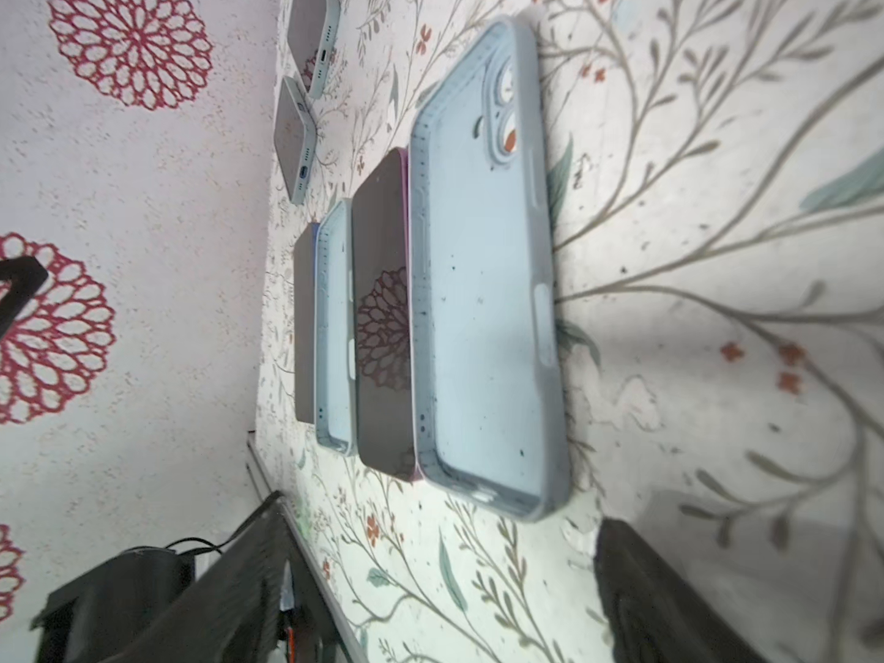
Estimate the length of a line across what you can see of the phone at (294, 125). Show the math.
Physical size ≈ 11.9 cm
Endpoints: (291, 201), (297, 84)
Size in pixels = √((297 - 291)² + (201 - 84)²) = 117 px
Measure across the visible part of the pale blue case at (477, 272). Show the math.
Physical size ≈ 15.9 cm
Endpoints: (461, 56), (496, 509)
Size in pixels = √((496 - 461)² + (509 - 56)²) = 454 px
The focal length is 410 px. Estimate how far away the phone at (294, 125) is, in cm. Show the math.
Depth = focal length · physical size / size in pixels = 410 · 11.9 / 117 = 41.7 cm
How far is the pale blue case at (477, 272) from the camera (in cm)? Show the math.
Depth = focal length · physical size / size in pixels = 410 · 15.9 / 454 = 14.4 cm
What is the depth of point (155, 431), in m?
0.553
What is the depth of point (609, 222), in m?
0.109
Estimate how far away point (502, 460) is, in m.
0.136
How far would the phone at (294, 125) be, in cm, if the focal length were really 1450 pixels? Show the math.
Depth = focal length · physical size / size in pixels = 1450 · 11.9 / 117 = 147.5 cm
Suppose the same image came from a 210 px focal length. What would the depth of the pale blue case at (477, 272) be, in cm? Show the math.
Depth = focal length · physical size / size in pixels = 210 · 15.9 / 454 = 7.4 cm
